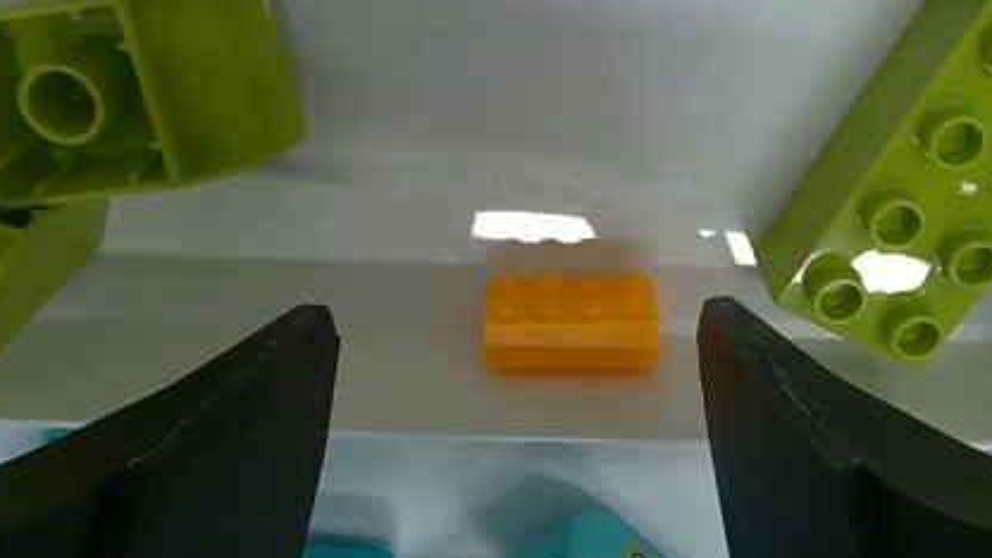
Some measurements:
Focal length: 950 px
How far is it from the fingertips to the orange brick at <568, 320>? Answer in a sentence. Distance from the claw tips to the orange brick at <568, 320> is estimated at 2.4cm.
